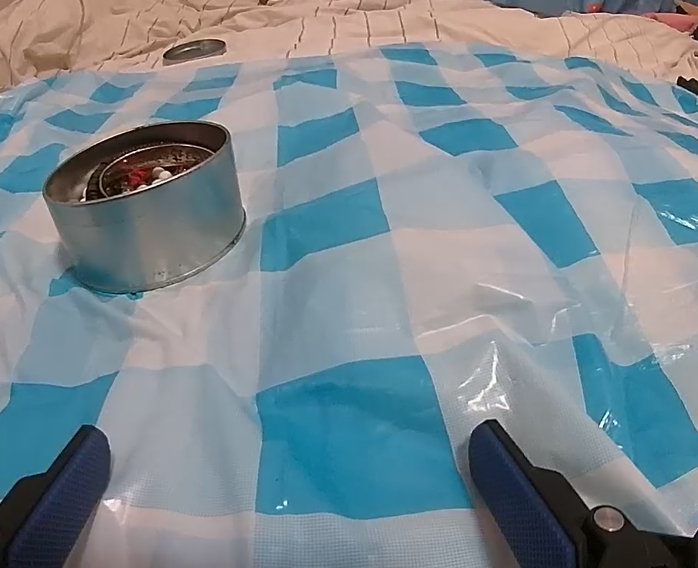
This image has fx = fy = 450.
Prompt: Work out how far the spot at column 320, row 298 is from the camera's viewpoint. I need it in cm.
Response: Looks like 16.2 cm.

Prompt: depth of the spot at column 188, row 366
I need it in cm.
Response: Somewhere near 14.4 cm.

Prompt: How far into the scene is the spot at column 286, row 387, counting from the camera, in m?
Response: It's about 0.137 m away.

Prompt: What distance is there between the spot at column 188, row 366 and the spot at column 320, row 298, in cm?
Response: Just about 5.3 cm.

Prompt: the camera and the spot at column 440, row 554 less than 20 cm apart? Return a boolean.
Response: true

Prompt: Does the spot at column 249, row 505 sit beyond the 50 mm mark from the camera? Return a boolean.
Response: true

